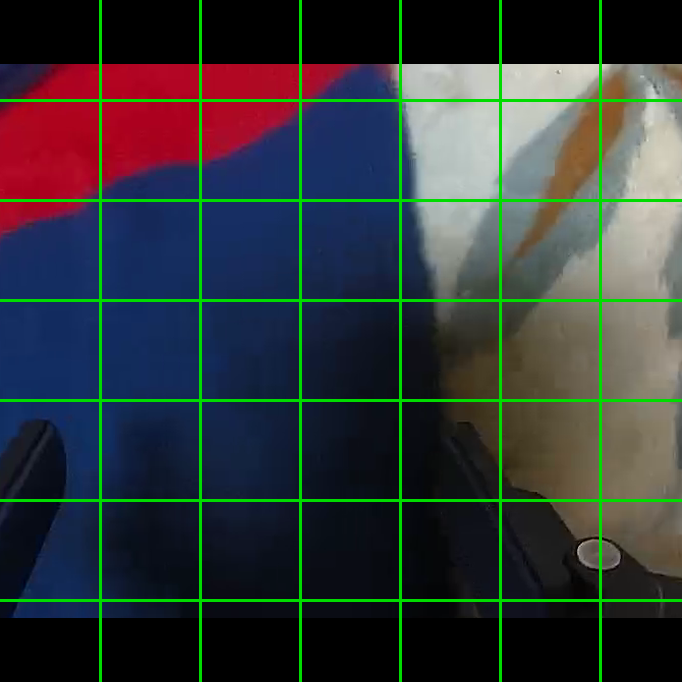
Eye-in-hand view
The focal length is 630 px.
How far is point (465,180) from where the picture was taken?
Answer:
14.8 centimetres.
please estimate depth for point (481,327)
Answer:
13.8 centimetres.
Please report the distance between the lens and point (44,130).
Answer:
24.3 centimetres.
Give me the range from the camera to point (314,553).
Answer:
13.6 centimetres.
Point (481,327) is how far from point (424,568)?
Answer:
5.4 centimetres.
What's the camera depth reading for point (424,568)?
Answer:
12.6 centimetres.
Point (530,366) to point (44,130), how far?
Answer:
22.7 centimetres.
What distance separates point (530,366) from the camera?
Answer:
13.0 centimetres.
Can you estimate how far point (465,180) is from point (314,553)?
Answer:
9.4 centimetres.
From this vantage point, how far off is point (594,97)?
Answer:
13.5 centimetres.
